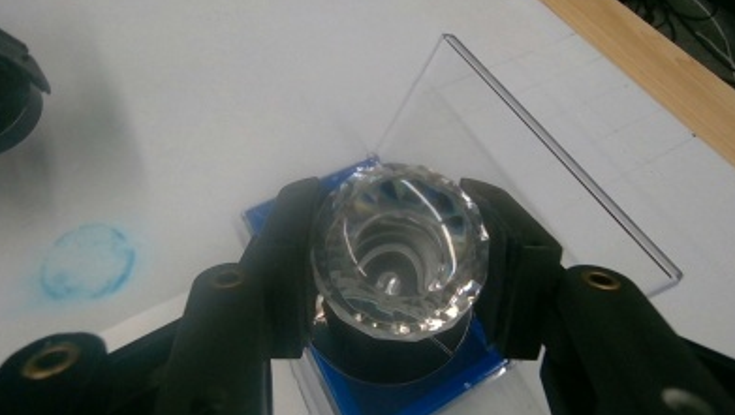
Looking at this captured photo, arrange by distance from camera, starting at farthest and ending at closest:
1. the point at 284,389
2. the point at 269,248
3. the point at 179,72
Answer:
the point at 179,72 > the point at 284,389 > the point at 269,248

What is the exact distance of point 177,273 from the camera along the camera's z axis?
0.722 feet

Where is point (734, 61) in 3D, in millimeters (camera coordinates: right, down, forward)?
(1250, -501, 1414)

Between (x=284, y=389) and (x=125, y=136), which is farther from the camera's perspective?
(x=125, y=136)

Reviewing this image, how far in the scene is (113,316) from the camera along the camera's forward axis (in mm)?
207

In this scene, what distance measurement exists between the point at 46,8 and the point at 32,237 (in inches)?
8.07

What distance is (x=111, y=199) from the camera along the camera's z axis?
23.8cm

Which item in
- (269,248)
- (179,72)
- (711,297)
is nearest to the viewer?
(269,248)

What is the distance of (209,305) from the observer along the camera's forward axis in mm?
64

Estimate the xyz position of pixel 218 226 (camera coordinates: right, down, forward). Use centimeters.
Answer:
(-8.6, 1.1, 23.5)

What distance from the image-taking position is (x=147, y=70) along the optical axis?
0.288 meters

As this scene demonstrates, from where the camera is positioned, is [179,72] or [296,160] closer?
[296,160]

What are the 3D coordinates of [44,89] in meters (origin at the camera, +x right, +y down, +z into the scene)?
(-0.164, -0.060, 0.200)

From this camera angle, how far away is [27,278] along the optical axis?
0.212 metres

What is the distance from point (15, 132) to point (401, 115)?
214 mm

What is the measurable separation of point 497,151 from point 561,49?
0.413ft

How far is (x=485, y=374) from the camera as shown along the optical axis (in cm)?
19.2

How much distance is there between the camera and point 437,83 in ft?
0.691

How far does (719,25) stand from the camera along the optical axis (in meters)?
1.479

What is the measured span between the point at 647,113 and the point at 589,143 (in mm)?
60

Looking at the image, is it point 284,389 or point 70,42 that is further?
point 70,42

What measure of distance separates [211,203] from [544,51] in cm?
27.7

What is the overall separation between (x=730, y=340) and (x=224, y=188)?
0.967 ft
